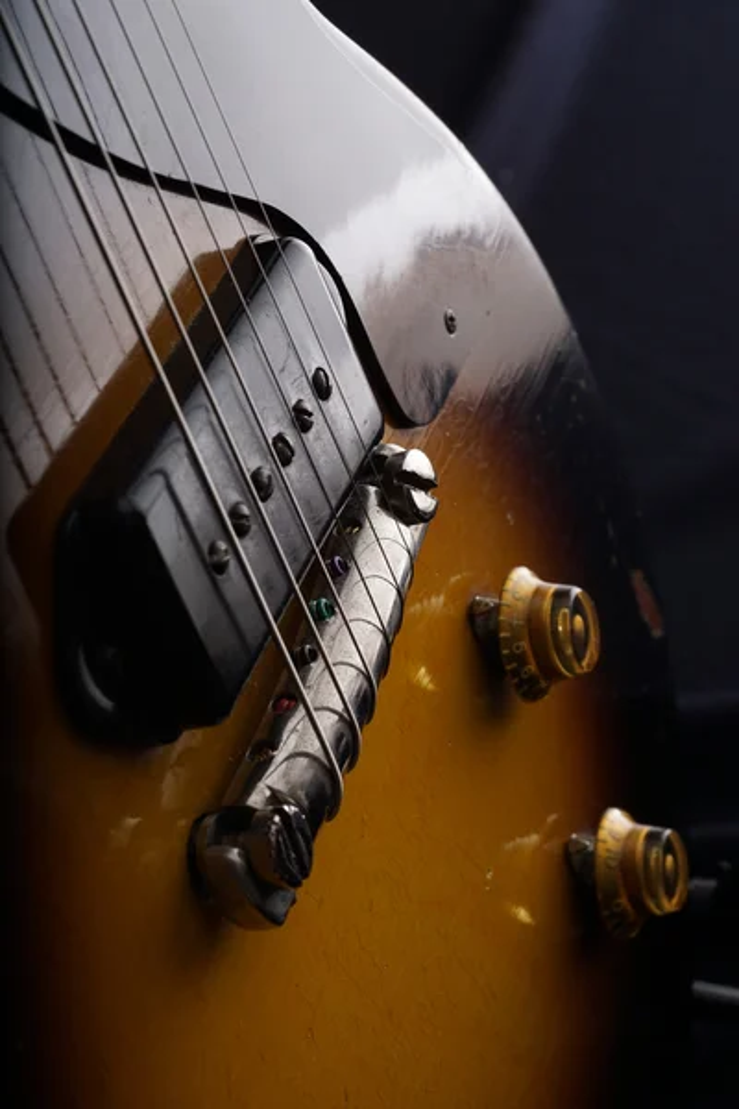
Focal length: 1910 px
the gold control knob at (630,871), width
approx. 0.026 meters
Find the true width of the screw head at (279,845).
approx. 0.013 meters
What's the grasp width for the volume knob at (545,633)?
approx. 0.027 meters
